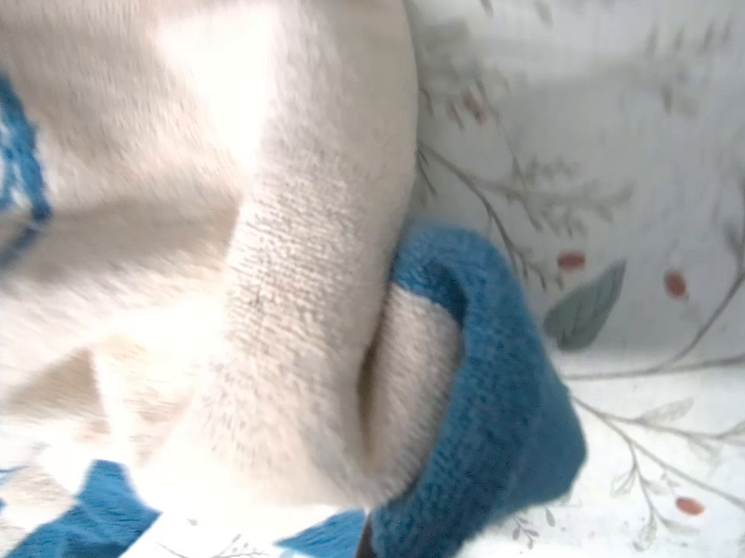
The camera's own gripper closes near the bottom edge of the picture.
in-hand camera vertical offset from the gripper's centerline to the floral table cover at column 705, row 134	Up 77 mm.
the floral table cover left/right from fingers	Right 89 mm.
